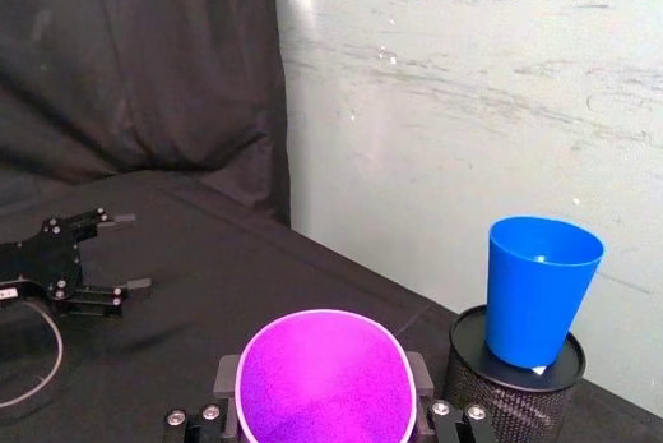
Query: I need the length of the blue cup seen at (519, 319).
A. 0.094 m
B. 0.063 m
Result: A
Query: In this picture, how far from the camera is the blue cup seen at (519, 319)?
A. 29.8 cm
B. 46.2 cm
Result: A
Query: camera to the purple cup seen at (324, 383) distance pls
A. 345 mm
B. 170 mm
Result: B
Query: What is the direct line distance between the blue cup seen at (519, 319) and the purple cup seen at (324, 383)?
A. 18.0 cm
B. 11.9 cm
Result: A
